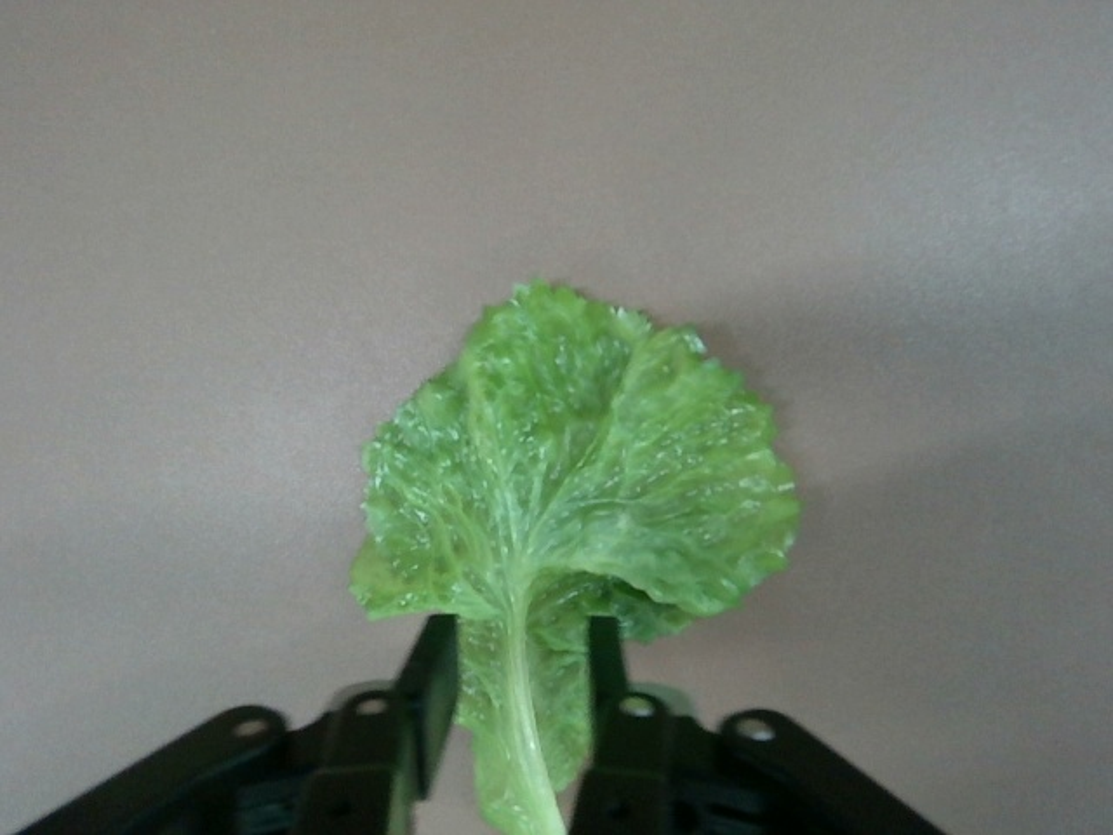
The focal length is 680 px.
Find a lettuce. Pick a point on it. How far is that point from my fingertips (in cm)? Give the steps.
Where the fingertips would meet: at (519, 680), depth: about 16.4 cm
Lettuce: at (581, 470), depth: about 19.5 cm
Forward = object depth - fingertip depth = 19.5 - 16.4 = 3.1 cm
Right of the fingertips: about 1.6 cm
Down from the fingertips: about -4.9 cm
Straight-line distance = sqrt(forward^2 + right^2 + down^2) = sqrt(3.1^2 + 1.6^2 + (-4.9)^2) = 6.0 cm
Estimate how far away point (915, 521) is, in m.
0.20
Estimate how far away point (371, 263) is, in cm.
21.2
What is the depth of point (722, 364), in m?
0.20
